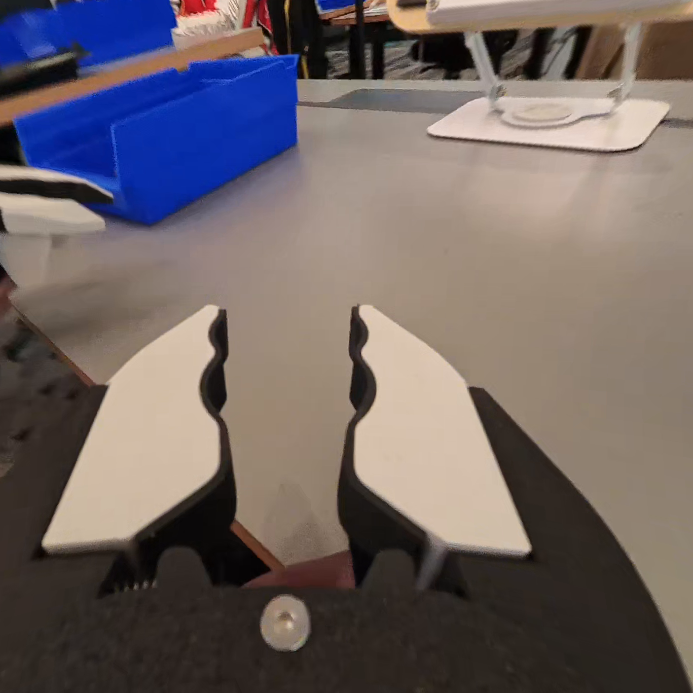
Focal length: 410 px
Can you measure the point at (690, 270) to the blue box at (183, 138)?
Options: 43 cm | 89 cm
Answer: 43 cm
which of the blue box at (183, 138) and the point at (690, 270) does the camera see from farther away
Options: the blue box at (183, 138) | the point at (690, 270)
Answer: the blue box at (183, 138)
Would you say the point at (360, 282) is behind the point at (464, 609), depth-wise, from the camera's view?
Options: No | Yes
Answer: Yes
